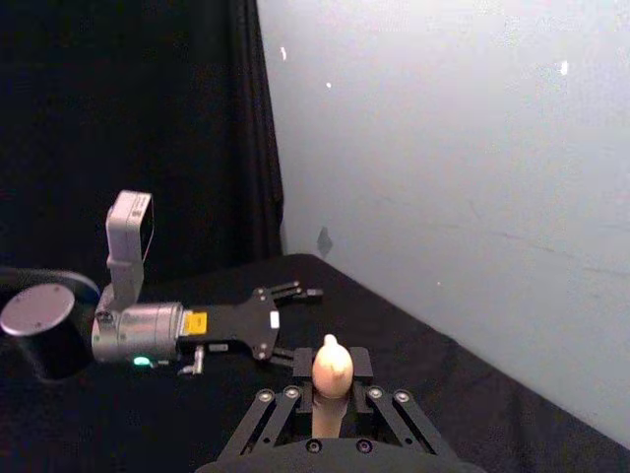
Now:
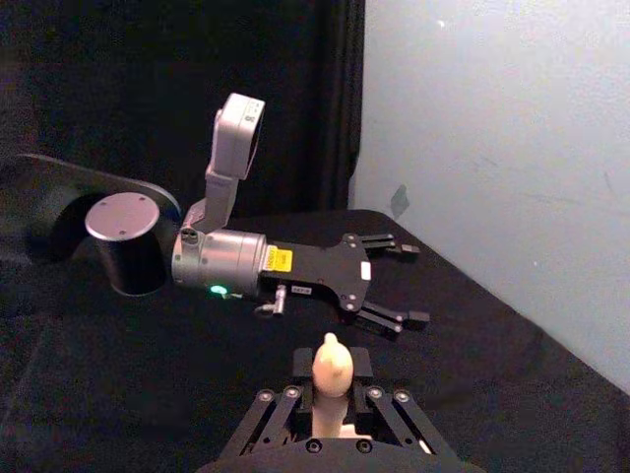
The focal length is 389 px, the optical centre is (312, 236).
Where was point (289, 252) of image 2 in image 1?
[204, 315]
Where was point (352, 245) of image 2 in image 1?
[262, 298]
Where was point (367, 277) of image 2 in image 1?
[276, 325]
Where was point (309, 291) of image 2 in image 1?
[226, 347]
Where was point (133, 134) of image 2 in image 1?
[56, 216]
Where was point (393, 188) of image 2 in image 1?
[317, 231]
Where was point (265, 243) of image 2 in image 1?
[181, 310]
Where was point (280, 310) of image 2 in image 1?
[198, 371]
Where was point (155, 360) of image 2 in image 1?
[90, 442]
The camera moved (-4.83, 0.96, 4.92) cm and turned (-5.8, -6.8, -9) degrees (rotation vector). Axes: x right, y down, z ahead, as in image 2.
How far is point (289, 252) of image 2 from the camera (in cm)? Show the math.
Match in image 1: (204, 315)
Lens distortion: small
Without the rotation = (204, 315) rotated by (5.8, 6.8, 9) degrees = (246, 260)
Parallax in x = 246 - 289 = -43 px
Pixels from centre = 246 - 312 = -66 px
Depth = (focal length * move right - pixels from centre * move ahead) / parallax = (389 * (-4.83) - (-66) * 4.92) / (-43) = (-1878.87 - (-324.72)) / (-43) = -1554.15 / (-43) = 36.1 cm
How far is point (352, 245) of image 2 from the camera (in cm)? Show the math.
Match in image 1: (262, 298)
Lens distortion: small
Without the rotation = (262, 298) rotated by (5.8, 6.8, 9) degrees = (303, 253)
Parallax in x = 303 - 352 = -49 px
Pixels from centre = 303 - 312 = -9 px
Depth = (focal length * move right - pixels from centre * move ahead) / parallax = (389 * (-4.83) - (-9) * 4.92) / (-49) = (-1878.87 - (-44.28)) / (-49) = -1834.59 / (-49) = 37.4 cm
